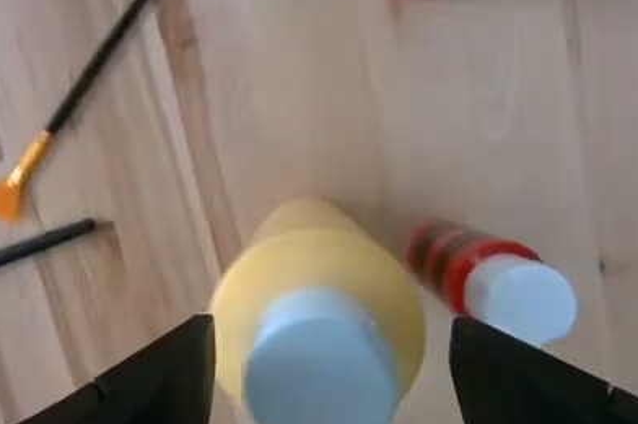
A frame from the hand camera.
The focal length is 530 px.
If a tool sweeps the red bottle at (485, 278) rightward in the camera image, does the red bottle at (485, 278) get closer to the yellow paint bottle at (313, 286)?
no
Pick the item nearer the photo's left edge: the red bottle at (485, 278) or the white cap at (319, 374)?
the white cap
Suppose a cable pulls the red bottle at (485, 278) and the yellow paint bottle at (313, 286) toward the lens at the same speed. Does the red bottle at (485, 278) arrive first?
no
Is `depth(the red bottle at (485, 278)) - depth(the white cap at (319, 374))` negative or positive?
positive
